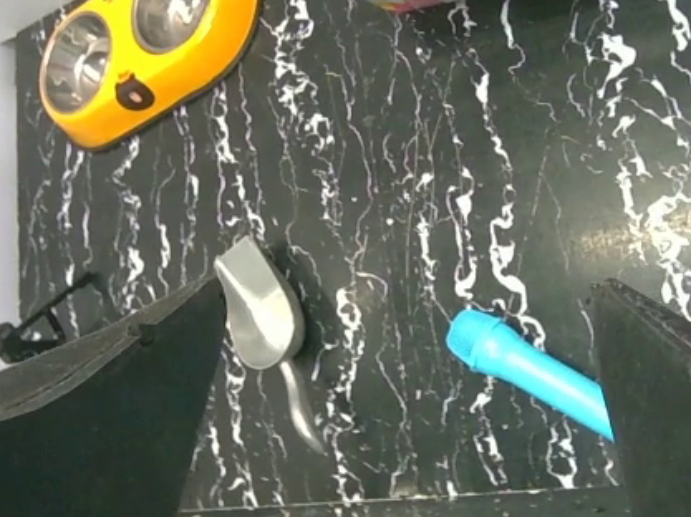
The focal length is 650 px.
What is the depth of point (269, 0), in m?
0.759
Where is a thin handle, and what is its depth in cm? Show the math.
Location: (302, 416)
Edge pixels: (286, 360), (313, 449)
Span in the image = sqrt((313 - 286)^2 + (449 - 360)^2) = 93 px
Actual span: about 9.2 cm
Distance from the camera = focal length * actual span / span in the image = 650 * 9.2 / 93 = 64.3 cm
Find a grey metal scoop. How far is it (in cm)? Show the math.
Location: (265, 318)
Edge pixels: (238, 241), (305, 441)
Span in the image = sqrt((305 - 238)^2 + (441 - 241)^2) = 211 px
Actual span: about 21.6 cm
Distance from the camera = focal length * actual span / span in the image = 650 * 21.6 / 211 = 66.5 cm
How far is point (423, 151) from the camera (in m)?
0.636
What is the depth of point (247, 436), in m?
0.685
